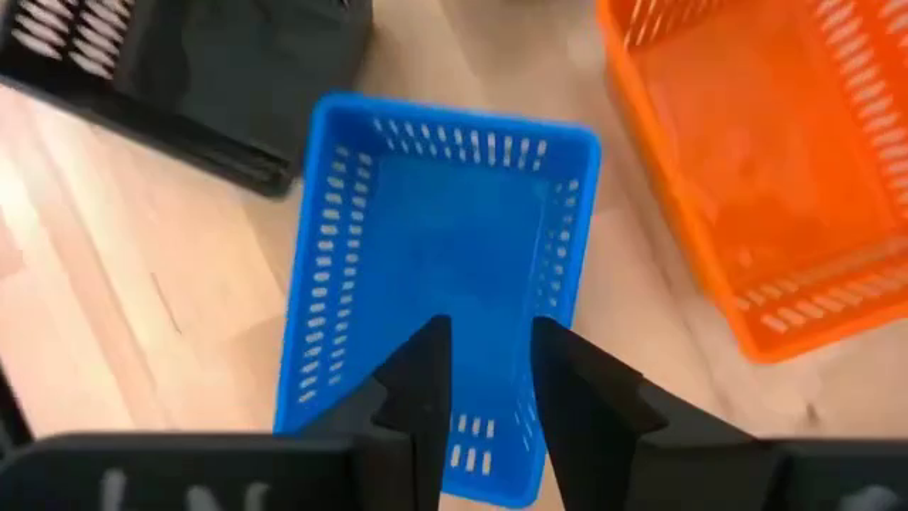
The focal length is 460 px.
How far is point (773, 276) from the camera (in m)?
0.218
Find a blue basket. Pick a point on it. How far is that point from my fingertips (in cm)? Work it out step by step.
Where the fingertips would meet: pixel (498, 335), depth ≈ 10.9 cm
Blue basket: pixel (449, 196), depth ≈ 23.3 cm
Forward = object depth - fingertip depth = 23.3 - 10.9 = 12.4 cm
Right of the fingertips ≈ -1.3 cm
Down from the fingertips ≈ -4.9 cm
Distance = √(forward² + right² + down²) = √(12.4² + (-1.3)² + (-4.9)²) = 13.4 cm
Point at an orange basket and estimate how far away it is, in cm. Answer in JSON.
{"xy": [761, 83], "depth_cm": 21.3}
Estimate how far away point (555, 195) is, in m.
0.224
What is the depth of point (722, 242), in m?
0.220
